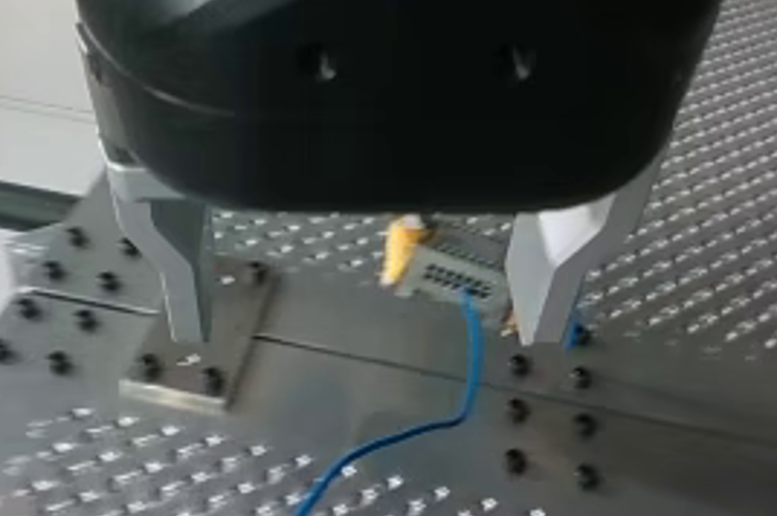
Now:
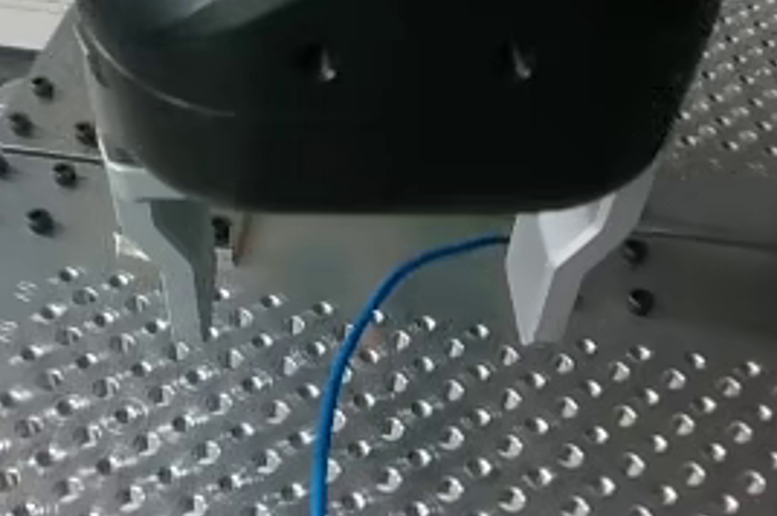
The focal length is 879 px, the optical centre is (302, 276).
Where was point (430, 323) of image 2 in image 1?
[394, 483]
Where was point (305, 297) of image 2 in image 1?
[287, 446]
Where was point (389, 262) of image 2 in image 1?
[363, 421]
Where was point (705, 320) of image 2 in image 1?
[647, 498]
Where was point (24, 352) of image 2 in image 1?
[27, 486]
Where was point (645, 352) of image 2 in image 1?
out of view
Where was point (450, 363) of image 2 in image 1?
out of view
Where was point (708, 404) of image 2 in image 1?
out of view
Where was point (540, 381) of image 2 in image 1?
out of view
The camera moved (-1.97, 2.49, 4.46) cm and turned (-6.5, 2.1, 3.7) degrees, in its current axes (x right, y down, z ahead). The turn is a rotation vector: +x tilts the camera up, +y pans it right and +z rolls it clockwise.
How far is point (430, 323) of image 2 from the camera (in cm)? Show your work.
In image 1: (394, 483)
Lens distortion: small
With the camera's turn undone = (394, 483) rotated by (6.5, -2.1, -3.7) degrees = (370, 374)
Disparity in x = 370 − 430 = -60 px
Pixels from centre = 370 − 302 = 68 px
Depth = (focal length × move right − pixels from centre × move ahead) ÷ disparity = (879 × (-1.97) − 68 × 4.46) ÷ (-60) = (-1731.63 − 303.28) ÷ (-60) = -2034.91 ÷ (-60) = 33.9 cm
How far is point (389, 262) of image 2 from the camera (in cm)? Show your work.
In image 1: (363, 421)
Lens distortion: small
With the camera's turn undone = (363, 421) rotated by (6.5, -2.1, -3.7) degrees = (336, 317)
Disparity in y = 317 − 262 = 55 px
Pixels from centre = 317 − 276 = 41 px
Depth = (focal length × move down − pixels from centre × move ahead) ÷ disparity = (879 × 2.49 − 41 × 4.46) ÷ 55 = (2188.71 − 182.86) ÷ 55 = 2005.85 ÷ 55 = 36.5 cm
